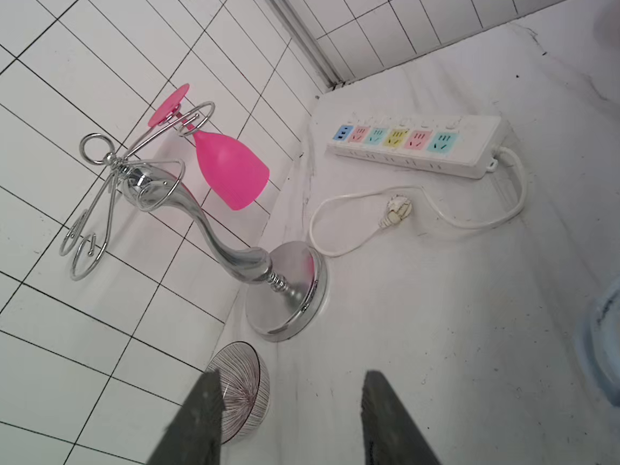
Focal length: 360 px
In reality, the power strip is 7.9 cm wide.
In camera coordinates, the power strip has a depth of 49.8 cm.
